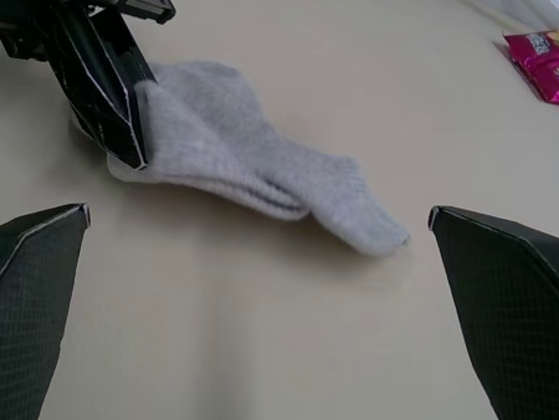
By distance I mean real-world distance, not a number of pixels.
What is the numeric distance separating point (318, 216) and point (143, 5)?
14.0cm

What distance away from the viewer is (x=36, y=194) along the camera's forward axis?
0.19 m

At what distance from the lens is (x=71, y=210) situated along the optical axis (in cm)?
9.1

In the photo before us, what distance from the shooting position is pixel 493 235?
0.08 m

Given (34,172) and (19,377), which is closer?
(19,377)

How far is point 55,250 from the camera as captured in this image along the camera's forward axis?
0.270 feet

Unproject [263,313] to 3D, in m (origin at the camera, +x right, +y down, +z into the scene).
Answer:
(-0.006, 0.040, 0.190)

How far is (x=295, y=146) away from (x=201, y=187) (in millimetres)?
66

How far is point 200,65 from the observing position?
26.8cm

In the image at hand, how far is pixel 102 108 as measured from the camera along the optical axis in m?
0.19

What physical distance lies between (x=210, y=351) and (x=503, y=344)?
11.3 cm

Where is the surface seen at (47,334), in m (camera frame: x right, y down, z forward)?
(-0.038, 0.020, 0.077)

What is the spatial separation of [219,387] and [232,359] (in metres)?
0.01

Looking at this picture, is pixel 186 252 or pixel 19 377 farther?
pixel 186 252

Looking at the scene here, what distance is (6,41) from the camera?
0.22 metres

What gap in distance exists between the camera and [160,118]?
20.7 centimetres

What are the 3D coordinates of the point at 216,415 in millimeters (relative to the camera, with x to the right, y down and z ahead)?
(-20, 65, 156)

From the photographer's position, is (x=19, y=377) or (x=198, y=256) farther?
(x=198, y=256)

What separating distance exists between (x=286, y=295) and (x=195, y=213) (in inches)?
2.06

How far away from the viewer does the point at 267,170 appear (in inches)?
9.06

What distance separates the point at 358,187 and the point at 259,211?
0.190 feet
